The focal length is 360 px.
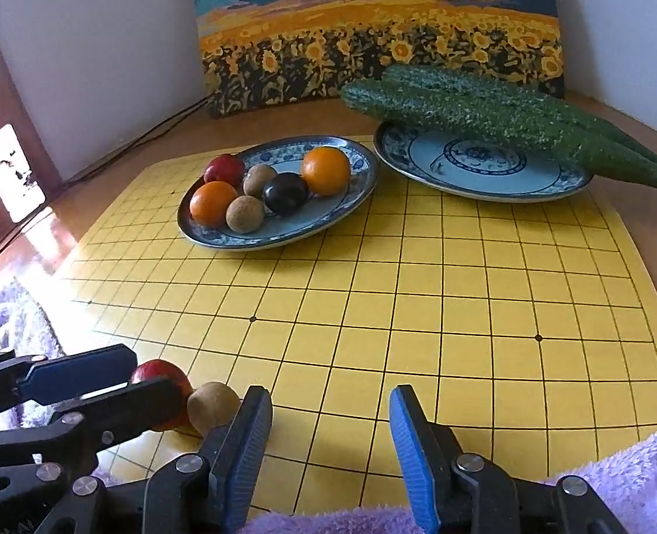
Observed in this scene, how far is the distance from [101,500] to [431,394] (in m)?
0.124

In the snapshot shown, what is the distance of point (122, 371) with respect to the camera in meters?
0.141

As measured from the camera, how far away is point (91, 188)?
412 millimetres

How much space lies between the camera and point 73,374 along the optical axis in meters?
0.121

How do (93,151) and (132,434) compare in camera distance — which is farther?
(93,151)

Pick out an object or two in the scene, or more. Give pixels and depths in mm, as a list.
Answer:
- apple (160, 369): 135 mm
- brown fruit (213, 406): 127 mm

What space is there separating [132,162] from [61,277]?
237mm

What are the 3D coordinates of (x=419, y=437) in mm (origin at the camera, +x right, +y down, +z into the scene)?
(24, 44, 84)

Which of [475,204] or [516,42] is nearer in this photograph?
[475,204]

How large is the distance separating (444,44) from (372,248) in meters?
0.342

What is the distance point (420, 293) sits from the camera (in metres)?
0.176

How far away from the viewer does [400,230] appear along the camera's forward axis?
21.3 centimetres

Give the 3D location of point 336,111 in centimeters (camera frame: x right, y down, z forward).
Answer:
(0.8, -18.4, 39.6)

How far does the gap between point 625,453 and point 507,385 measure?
0.201ft

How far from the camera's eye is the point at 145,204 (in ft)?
1.025

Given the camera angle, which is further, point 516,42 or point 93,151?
point 93,151

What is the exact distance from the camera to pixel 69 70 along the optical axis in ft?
1.317

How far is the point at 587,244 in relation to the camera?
179mm
